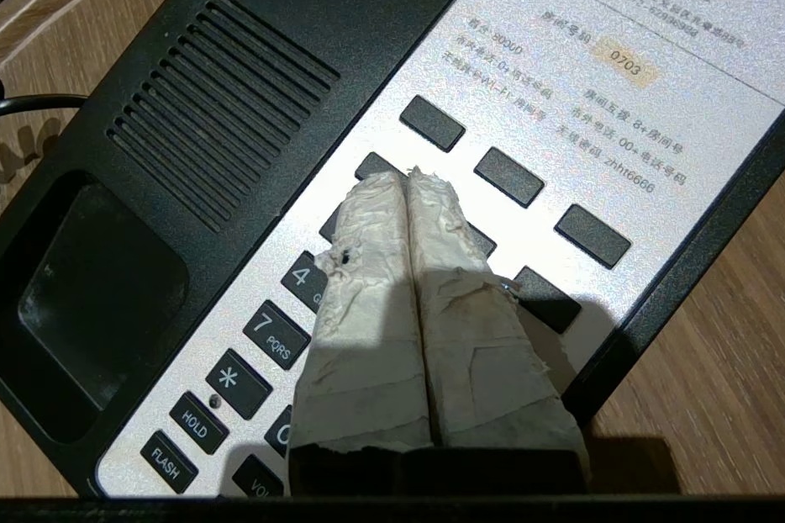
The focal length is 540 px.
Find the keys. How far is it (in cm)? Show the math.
Location: (429, 122)
Edge pixels: (407, 106), (457, 141)
Span in the image = sqrt((457 - 407)^2 + (141 - 106)^2) = 61 px
Real span: about 1.5 cm
Depth = focal length * real span / span in the image = 540 * 1.5 / 61 = 13.3 cm
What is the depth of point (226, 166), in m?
0.14
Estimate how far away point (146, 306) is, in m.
0.15
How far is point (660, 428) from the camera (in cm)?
15.2
